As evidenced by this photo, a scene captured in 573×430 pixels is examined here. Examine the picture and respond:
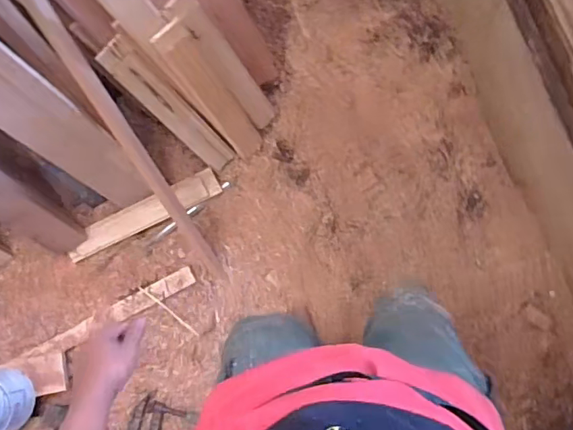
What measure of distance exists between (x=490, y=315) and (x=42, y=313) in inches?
53.21

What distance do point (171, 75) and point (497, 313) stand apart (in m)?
1.08

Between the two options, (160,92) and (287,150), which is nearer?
(160,92)

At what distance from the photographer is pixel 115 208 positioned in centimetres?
148.5

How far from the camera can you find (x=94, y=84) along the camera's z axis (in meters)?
1.09

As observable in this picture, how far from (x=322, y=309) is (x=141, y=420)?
63.1cm

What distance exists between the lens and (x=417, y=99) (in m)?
1.44

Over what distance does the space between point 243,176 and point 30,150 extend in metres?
0.57

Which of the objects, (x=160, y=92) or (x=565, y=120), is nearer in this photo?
(x=565, y=120)

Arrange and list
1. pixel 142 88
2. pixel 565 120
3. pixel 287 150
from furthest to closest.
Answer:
1. pixel 287 150
2. pixel 142 88
3. pixel 565 120

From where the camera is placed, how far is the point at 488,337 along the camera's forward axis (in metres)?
1.44

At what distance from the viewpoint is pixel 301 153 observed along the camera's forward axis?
1469mm

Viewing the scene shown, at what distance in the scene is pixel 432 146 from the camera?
1.46 meters

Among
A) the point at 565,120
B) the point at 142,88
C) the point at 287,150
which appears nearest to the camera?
the point at 565,120

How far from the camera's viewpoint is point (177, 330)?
58.47 inches

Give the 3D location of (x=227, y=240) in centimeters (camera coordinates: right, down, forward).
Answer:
(-17.6, 7.7, 148.6)

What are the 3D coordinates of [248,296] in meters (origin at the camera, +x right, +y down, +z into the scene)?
(-0.112, 0.237, 1.467)

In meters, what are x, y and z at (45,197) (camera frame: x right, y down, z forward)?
(-0.675, -0.049, 1.376)

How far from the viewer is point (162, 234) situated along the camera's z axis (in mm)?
1485

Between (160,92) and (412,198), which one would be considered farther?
(412,198)

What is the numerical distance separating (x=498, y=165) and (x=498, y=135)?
3.34 inches

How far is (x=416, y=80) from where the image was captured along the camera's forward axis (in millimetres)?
1426

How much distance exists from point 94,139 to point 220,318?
0.62 metres
